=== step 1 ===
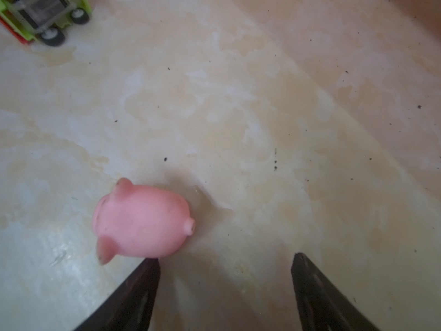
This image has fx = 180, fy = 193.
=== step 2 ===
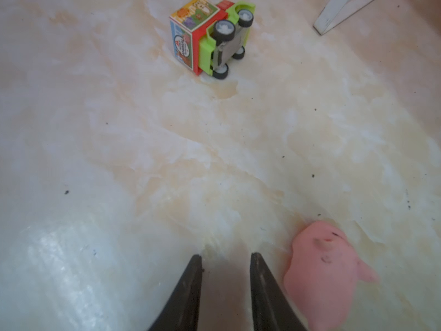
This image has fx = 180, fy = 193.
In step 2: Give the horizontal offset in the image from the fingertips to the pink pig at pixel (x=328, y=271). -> right by 51 mm
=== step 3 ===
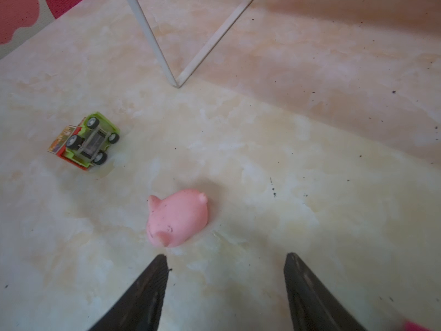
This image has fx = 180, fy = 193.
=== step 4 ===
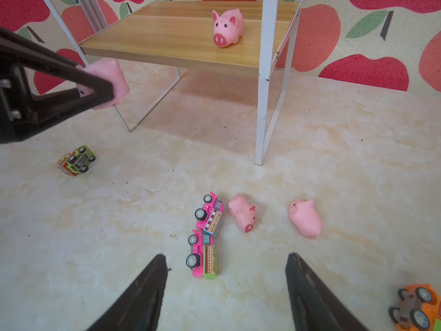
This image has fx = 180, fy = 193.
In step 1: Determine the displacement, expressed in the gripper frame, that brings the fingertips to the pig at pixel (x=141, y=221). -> left by 35 mm, then up by 31 mm, then back by 4 mm
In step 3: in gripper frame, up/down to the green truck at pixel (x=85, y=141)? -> up by 25 mm
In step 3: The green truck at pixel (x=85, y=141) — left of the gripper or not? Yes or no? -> yes
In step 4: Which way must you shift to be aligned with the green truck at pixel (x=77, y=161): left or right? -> left
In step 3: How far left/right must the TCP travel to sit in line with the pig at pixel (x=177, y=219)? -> left by 32 mm
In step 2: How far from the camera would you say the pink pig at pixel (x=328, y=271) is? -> 91 mm
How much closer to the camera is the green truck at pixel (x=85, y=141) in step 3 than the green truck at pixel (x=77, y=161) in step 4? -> 160 mm
